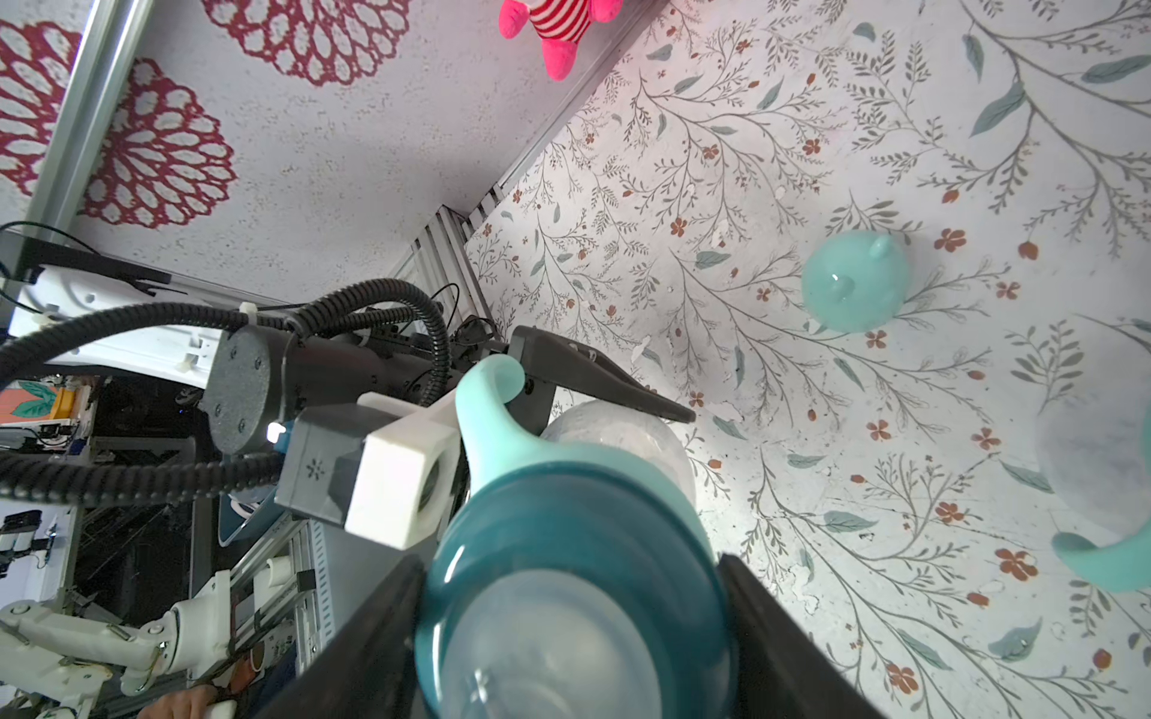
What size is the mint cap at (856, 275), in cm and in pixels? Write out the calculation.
Physical size ≈ 6.8 cm
Edges: (856, 230), (856, 332)
Size in pixels = 332 - 230 = 102 px
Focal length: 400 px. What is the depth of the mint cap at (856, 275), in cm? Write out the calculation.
Distance = focal length · physical size / size in pixels = 400 · 6.8 / 102 = 26.7 cm
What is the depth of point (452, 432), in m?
0.146
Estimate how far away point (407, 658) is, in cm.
8.5
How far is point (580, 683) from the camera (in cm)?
6.8
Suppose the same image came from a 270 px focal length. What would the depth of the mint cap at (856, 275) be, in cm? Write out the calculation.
Distance = focal length · physical size / size in pixels = 270 · 6.8 / 102 = 18.0 cm
